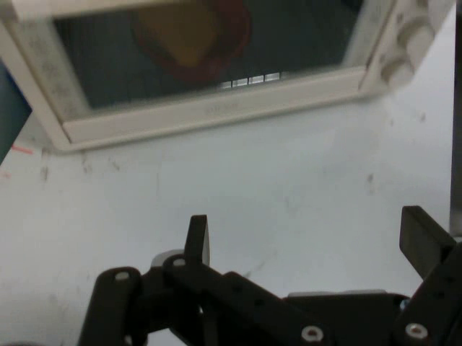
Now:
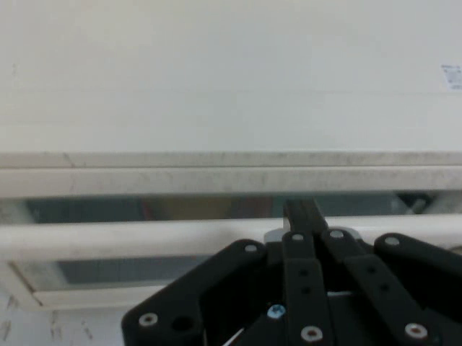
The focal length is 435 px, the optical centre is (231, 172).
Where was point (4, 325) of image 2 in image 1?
[44, 166]
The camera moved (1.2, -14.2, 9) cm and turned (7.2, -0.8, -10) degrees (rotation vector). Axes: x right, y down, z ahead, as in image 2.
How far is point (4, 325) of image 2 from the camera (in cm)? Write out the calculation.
Same point in image 1: (44, 166)
Lens distortion: small
Corrected for the turn = (44, 166) rotated by (-7.2, 0.8, 10) degrees = (50, 189)
Parallax in y = 189 - 325 = -136 px
Pixels from centre = 189 - 172 = 17 px
Depth = (focal length × move down - pixels from centre × move ahead) / parallax = (435 × (-14.2) - 17 × 9) / (-136) = (-6177 - 153) / (-136) = -6330 / (-136) = 46.5 cm
